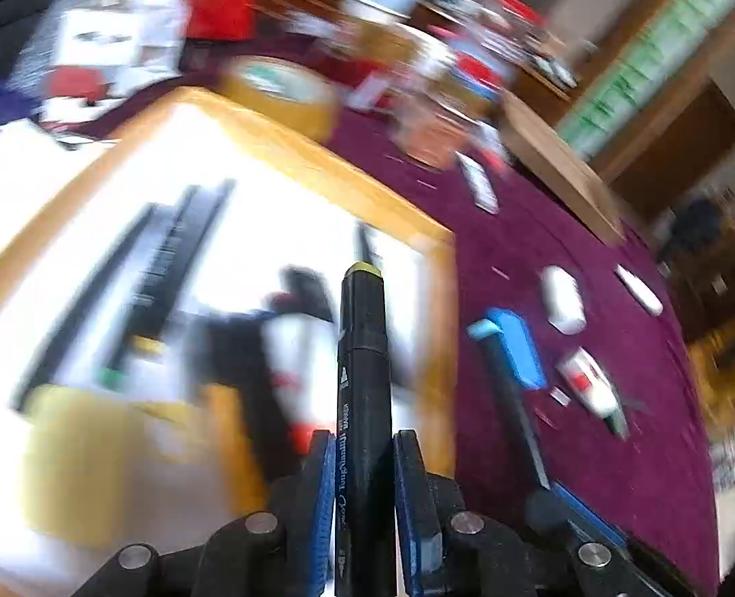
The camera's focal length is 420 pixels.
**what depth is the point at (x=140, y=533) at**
13cm

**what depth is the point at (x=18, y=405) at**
13cm

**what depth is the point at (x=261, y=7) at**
113cm

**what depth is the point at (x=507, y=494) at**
25cm

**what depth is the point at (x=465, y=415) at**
28cm

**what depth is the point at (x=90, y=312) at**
17cm

